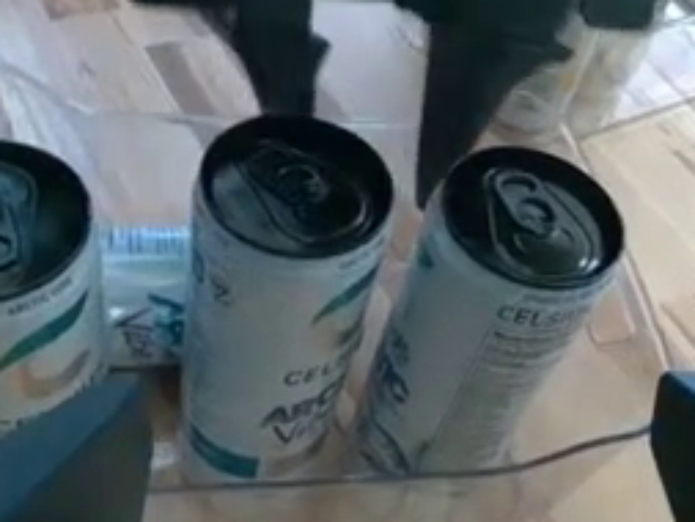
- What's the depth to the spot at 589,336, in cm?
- 43.8 cm
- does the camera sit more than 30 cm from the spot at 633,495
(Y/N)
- Y
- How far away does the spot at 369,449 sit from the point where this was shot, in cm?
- 34.0 cm
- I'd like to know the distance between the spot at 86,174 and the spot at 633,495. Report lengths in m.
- 0.301 m
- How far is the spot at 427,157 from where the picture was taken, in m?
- 0.341 m
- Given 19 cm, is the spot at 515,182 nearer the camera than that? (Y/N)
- N
